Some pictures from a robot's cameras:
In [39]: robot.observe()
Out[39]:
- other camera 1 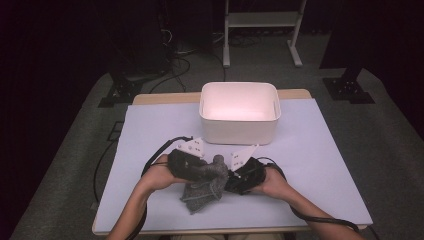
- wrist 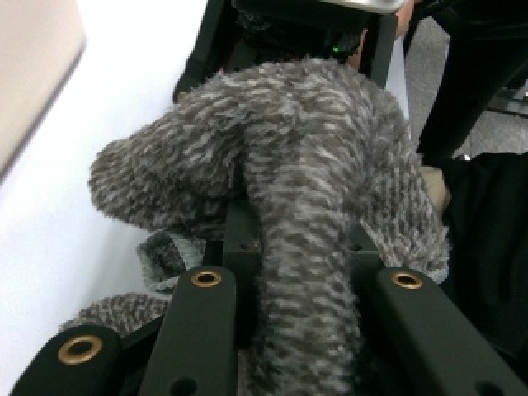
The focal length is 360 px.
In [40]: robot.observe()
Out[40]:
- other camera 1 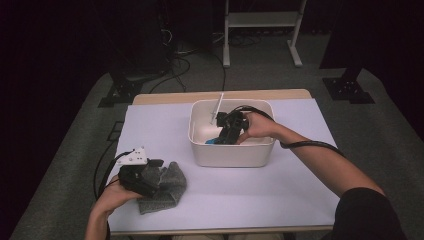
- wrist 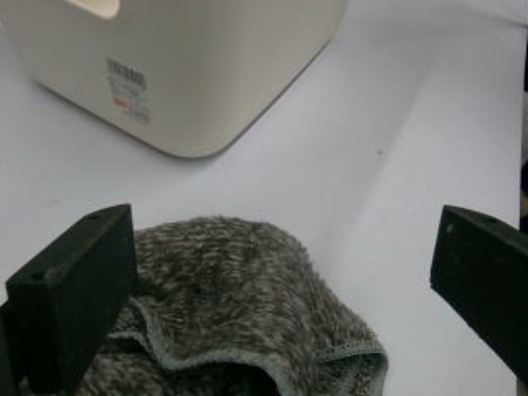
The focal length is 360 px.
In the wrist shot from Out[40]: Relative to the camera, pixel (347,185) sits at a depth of 24 cm.
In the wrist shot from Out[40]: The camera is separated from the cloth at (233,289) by 14 cm.
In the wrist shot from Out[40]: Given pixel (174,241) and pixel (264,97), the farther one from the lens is pixel (264,97).
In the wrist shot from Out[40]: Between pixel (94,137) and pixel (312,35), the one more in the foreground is pixel (94,137).
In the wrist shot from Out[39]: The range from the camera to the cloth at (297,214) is 8 cm.
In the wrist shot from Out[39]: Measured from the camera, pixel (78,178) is 24 cm away.
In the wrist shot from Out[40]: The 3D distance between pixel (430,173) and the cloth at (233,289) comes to 18 cm.
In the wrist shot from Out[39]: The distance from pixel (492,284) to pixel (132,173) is 30 cm.
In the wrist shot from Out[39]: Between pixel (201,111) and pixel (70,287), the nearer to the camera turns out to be pixel (201,111).
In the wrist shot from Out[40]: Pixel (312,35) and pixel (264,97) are 7 cm apart.
